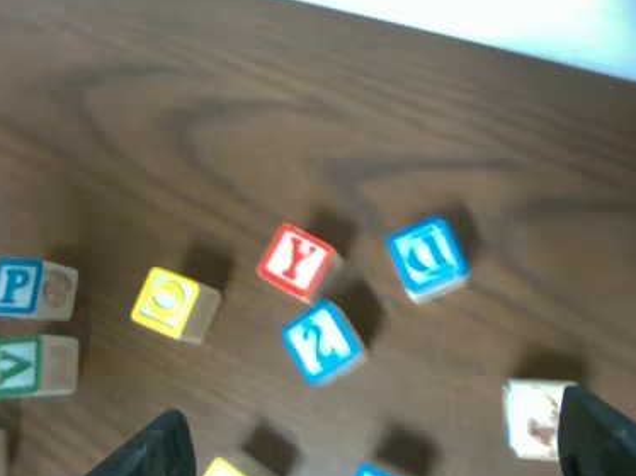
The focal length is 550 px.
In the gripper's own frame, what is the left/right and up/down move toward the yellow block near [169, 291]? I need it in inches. 3.8in to the left, then 2.7in down.
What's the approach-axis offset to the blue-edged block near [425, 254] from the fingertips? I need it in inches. 6.6in.
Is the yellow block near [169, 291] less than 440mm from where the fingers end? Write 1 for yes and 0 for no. 1
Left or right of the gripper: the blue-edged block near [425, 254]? Right.
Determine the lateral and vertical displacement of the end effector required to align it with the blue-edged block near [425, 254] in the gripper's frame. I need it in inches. 1.2in to the right, then 1.7in down.
